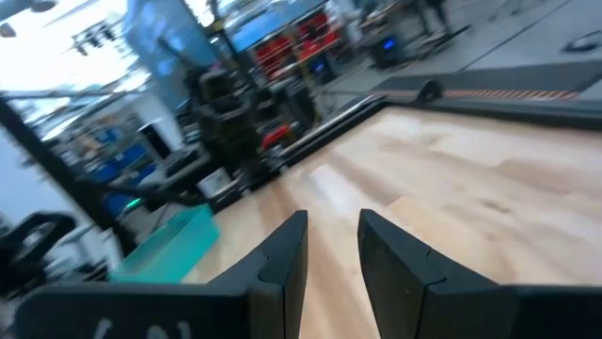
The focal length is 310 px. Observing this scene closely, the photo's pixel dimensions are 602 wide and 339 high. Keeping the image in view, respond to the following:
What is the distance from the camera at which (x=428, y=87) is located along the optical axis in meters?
0.640

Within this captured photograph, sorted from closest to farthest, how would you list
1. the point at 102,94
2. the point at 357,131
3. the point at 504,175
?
the point at 504,175, the point at 357,131, the point at 102,94

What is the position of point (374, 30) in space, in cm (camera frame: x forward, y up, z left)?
(473.9, 221.6, -112.6)

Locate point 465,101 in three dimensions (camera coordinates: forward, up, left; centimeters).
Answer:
(54.3, 12.7, -29.3)

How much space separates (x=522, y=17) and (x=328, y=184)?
14.362ft

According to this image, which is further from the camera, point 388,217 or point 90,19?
point 90,19

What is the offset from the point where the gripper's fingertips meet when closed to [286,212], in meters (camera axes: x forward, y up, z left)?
(0.444, -0.056, 0.041)

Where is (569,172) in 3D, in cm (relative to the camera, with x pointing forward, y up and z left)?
(30.0, -0.1, -26.7)

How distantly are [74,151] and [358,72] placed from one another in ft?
14.528

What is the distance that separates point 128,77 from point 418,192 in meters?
4.732

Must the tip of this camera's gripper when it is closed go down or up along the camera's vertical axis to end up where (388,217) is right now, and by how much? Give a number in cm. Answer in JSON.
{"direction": "down", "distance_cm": 4.0}

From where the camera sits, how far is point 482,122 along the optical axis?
1.546ft

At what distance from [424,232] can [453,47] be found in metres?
4.331

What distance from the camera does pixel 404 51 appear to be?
462.8cm

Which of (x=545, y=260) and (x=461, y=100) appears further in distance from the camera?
(x=461, y=100)

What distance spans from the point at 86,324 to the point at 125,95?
195.43 inches

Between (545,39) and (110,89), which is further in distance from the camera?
(110,89)

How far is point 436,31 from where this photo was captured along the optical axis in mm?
4231

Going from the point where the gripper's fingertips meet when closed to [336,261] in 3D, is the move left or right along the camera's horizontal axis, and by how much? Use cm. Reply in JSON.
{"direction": "right", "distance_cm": 2.9}

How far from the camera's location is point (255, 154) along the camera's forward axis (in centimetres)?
74.1

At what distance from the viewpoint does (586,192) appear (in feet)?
0.892

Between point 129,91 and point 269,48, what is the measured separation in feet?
6.834

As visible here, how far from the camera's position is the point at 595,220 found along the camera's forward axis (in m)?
0.245

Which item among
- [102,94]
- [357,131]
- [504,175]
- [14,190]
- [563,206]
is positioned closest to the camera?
[563,206]

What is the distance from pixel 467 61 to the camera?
324.0cm

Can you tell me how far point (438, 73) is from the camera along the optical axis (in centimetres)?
343.6

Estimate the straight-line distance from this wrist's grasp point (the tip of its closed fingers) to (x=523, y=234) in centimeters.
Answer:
24.9
